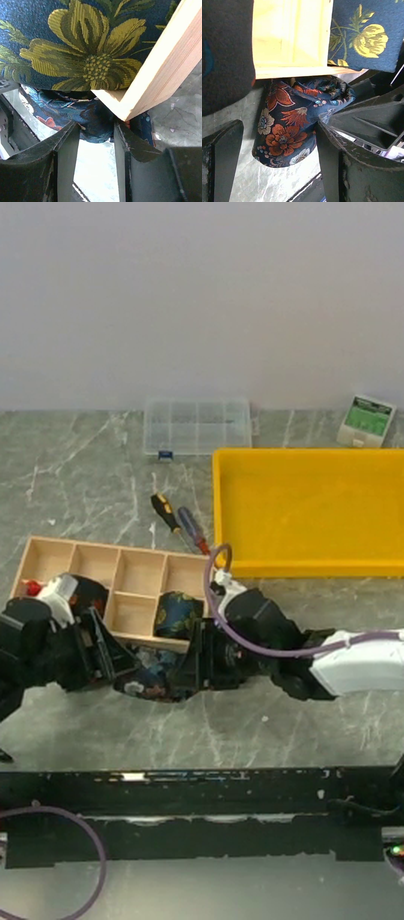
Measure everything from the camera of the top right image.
Where does the wooden organizer near column 294, row 72 sit laterally compared with the fingertips in centimeters? Spell it out. One centimetre to the right
Distance the end effector must still advance to draw level with the wooden organizer near column 294, row 72 in centimeters? Spell it out. One centimetre
